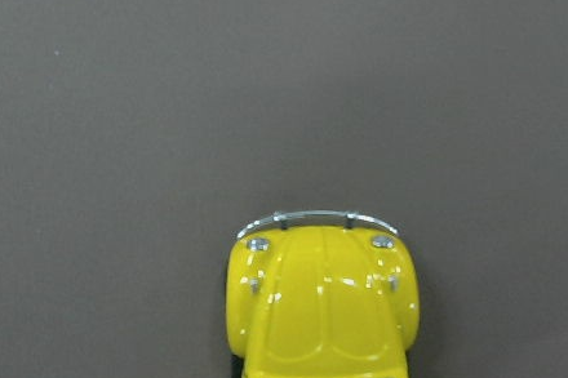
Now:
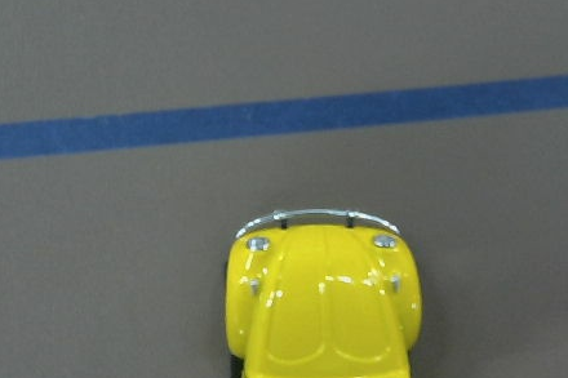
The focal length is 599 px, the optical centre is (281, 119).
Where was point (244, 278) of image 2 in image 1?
moved
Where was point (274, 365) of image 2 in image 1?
moved
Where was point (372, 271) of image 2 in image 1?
moved
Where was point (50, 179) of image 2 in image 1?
out of view
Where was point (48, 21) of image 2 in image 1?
out of view
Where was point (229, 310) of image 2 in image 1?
moved
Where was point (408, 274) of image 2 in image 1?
moved
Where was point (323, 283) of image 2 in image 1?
moved
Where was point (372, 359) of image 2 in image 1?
moved
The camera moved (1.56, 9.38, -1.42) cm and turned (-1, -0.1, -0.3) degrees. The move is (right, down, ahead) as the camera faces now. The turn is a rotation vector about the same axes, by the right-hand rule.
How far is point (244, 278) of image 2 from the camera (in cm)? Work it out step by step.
Same point in image 1: it moved, so can't triangulate
Depth: about 13.4 cm
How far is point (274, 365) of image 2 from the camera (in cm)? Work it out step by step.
Same point in image 1: it moved, so can't triangulate
Depth: about 11.9 cm
